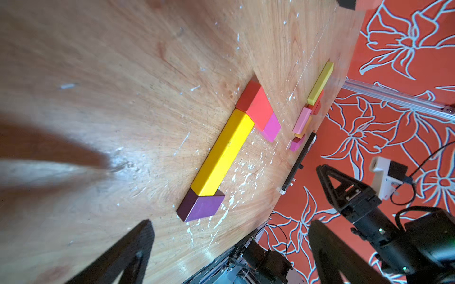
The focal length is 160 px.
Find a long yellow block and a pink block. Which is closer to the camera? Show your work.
Long yellow block: pixel (237, 128), depth ≈ 15.9 cm
Pink block: pixel (272, 128), depth ≈ 22.9 cm
Comparison: 15.9 < 22.9
Answer: long yellow block
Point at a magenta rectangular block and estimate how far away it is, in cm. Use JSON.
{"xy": [196, 207], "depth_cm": 16.3}
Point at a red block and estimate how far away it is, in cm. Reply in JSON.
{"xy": [253, 104], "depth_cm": 16.0}
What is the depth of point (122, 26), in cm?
7.1
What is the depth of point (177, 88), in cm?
10.4
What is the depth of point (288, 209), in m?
0.794
